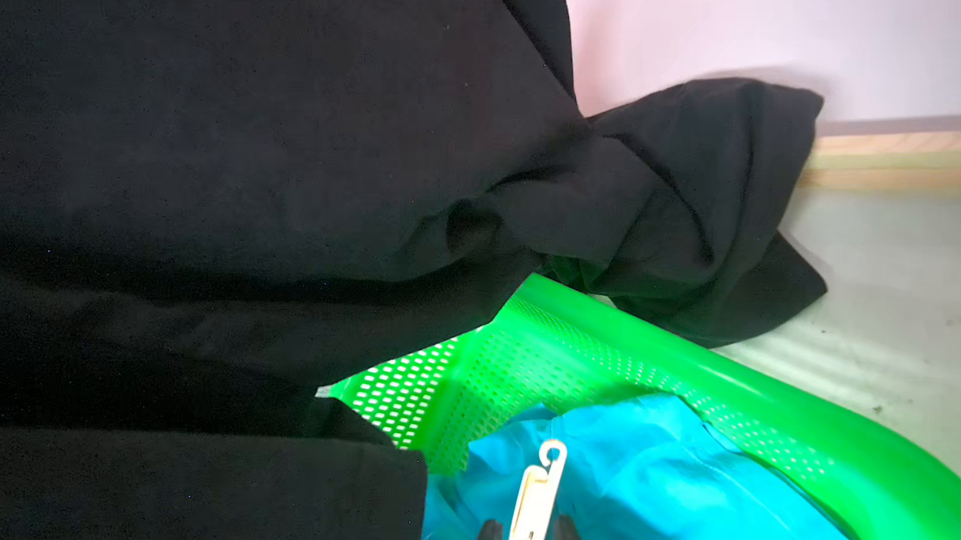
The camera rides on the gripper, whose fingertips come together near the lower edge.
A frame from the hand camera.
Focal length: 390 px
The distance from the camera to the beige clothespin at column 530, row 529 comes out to 9.5 centimetres.
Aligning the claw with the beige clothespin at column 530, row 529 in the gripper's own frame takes 0.1 centimetres to the left and 0.2 centimetres up.
